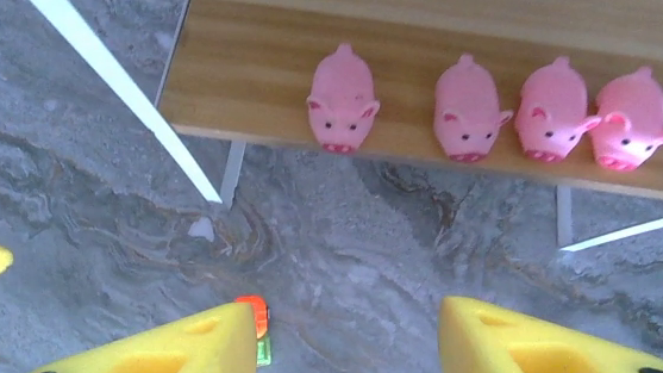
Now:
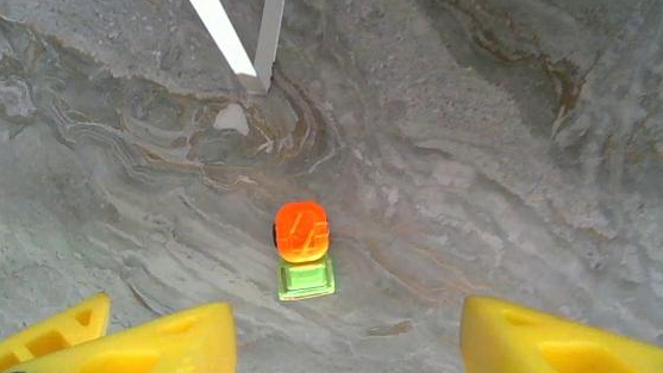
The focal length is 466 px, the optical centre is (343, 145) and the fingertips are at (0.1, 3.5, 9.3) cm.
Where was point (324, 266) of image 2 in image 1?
[263, 343]
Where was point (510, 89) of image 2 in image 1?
[405, 212]
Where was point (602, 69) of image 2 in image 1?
[471, 199]
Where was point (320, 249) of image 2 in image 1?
[261, 331]
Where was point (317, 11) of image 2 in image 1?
[269, 149]
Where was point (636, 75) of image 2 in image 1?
[494, 204]
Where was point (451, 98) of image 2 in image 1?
[363, 218]
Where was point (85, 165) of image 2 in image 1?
[87, 261]
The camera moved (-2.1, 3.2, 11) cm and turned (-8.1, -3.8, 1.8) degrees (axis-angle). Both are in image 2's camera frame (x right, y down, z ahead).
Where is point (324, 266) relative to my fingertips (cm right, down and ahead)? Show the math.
Same point in image 1: (263, 343)
Lens distortion: small
Corrected for the turn = (263, 343) rotated by (8.1, 3.8, -1.8) degrees = (302, 270)
Parallax in x = 302 - 324 = -22 px
Pixels from centre = 302 - 343 = -41 px
Depth = (focal length * move right - pixels from centre * move ahead) / parallax = (466 * (-2.1) - (-41) * 11) / (-22) = (-978.6 - (-451)) / (-22) = -527.6 / (-22) = 24.0 cm
Right of the camera = (x - centre x) * depth / focal length = (324 - 343) * 24.0 / 466 = -1.0 cm
Down from the camera = (y - centre y) * depth / focal length = (266 - 145) * 24.0 / 466 = 6.2 cm
Offset = (right, down, depth) - fingertips = (-1.0, 6.2, 24.0) - (0.1, 3.5, 9.3) = (-1.1, 2.7, 14.7) cm
Would the fingertips close on that exact spot? no
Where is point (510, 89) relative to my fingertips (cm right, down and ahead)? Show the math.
Same point in image 1: (405, 212)
Lens distortion: small
Corrected for the turn = (405, 212) rotated by (8.1, 3.8, -1.8) degrees = (437, 144)
Parallax in x = 437 - 510 = -73 px
Pixels from centre = 437 - 343 = 94 px
Depth = (focal length * move right - pixels from centre * move ahead) / parallax = (466 * (-2.1) - 94 * 11) / (-73) = (-978.6 - 1034) / (-73) = -2012.6 / (-73) = 27.6 cm
Right of the camera = (x - centre x) * depth / focal length = (510 - 343) * 27.6 / 466 = 9.9 cm
Down from the camera = (y - centre y) * depth / focal length = (89 - 145) * 27.6 / 466 = -3.3 cm
Offset = (right, down, depth) - fingertips = (9.9, -3.3, 27.6) - (0.1, 3.5, 9.3) = (9.8, -6.8, 18.3) cm
Would the fingertips close on that exact spot? no
